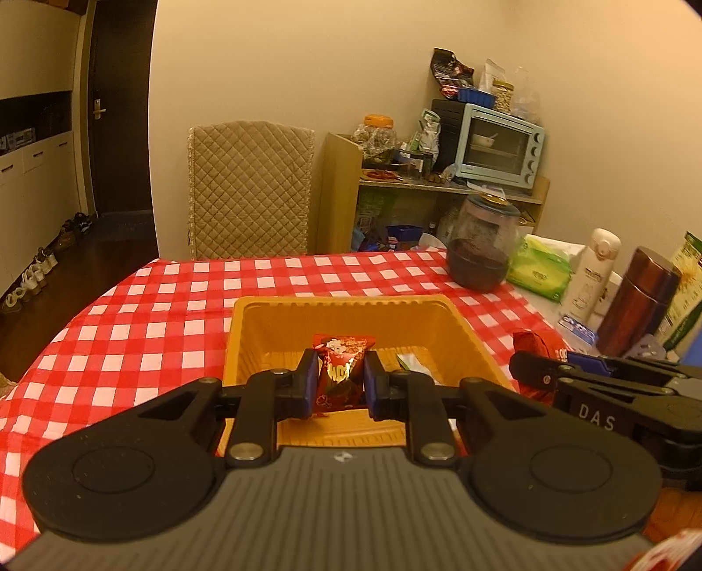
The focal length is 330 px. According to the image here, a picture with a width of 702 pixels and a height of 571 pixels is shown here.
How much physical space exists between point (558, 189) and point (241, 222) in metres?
1.302

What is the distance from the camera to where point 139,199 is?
2.533 m

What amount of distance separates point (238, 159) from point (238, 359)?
89.4 centimetres

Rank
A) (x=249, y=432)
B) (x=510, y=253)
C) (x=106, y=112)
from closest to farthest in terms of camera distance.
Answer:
(x=249, y=432)
(x=510, y=253)
(x=106, y=112)

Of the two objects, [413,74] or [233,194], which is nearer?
[233,194]

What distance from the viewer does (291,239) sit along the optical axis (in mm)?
1187

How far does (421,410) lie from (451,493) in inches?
1.25

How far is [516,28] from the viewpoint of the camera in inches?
44.16

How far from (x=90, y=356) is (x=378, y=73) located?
1367mm

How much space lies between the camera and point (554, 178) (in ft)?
3.809

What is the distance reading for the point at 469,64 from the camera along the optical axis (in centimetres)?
122.4

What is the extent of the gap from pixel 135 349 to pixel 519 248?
2.302ft

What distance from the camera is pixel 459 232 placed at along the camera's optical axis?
0.563 m

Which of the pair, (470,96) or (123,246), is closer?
(470,96)

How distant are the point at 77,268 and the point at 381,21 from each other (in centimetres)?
239.0

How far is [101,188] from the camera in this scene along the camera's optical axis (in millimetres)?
2378

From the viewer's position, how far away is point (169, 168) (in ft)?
3.759

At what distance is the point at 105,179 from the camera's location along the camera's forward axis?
2.351 m

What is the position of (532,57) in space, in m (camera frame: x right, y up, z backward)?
(0.900, 1.037, -1.086)

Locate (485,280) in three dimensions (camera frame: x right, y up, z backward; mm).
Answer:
(261, -7, -556)

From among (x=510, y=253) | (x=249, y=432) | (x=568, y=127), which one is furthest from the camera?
(x=568, y=127)

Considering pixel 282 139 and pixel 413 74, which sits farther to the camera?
pixel 413 74

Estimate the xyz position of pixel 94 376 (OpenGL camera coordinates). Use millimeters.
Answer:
(-299, -119, -298)
